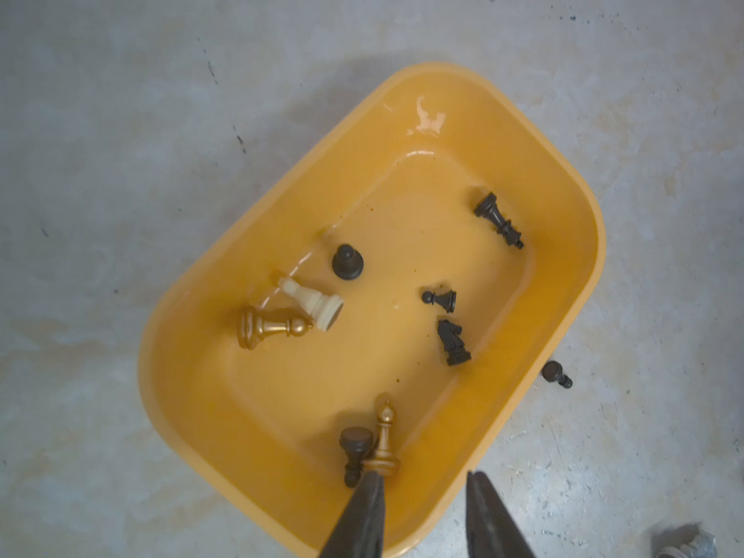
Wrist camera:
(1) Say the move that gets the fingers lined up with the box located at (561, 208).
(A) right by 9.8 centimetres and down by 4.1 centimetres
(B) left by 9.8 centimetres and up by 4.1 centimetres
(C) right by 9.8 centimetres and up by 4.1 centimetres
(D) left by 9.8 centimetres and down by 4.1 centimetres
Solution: (C)
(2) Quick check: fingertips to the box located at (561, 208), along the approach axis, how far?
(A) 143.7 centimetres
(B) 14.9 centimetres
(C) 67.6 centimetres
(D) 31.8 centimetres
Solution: (B)
